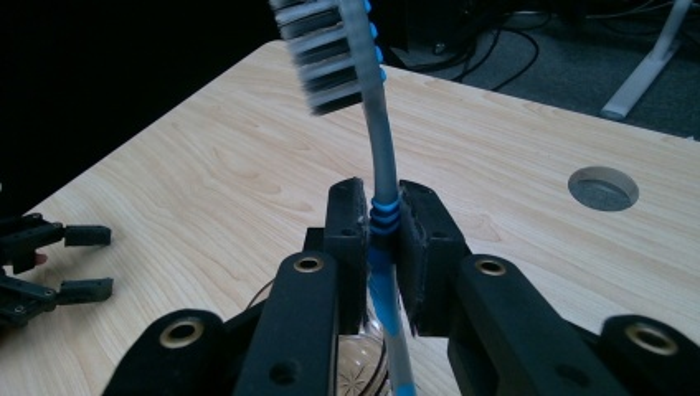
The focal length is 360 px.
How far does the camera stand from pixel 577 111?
1.196 metres

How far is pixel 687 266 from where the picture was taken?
0.805 ft

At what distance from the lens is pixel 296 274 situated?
0.070 metres

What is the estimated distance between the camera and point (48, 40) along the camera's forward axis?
0.503 metres

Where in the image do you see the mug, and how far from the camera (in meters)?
(364, 363), 0.248 meters

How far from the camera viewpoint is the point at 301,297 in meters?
0.063

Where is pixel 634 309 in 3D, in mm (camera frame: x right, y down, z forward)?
(189, 74, 236)

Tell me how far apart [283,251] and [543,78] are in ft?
4.495

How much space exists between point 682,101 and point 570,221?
4.112ft

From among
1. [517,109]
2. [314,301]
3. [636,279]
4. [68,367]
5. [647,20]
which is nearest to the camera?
[314,301]

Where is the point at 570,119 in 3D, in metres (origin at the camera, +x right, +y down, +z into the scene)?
(0.219, -0.077, 0.353)

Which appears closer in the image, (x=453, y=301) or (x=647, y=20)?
(x=453, y=301)

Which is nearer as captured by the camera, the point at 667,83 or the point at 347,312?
the point at 347,312

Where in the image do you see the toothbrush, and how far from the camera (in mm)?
[375,124], 86 mm

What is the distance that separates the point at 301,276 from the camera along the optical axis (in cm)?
6.9

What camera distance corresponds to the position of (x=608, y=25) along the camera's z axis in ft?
4.753

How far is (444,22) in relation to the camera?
1443 millimetres

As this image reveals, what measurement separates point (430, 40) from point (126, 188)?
1.455 m

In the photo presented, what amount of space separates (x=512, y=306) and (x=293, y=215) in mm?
309
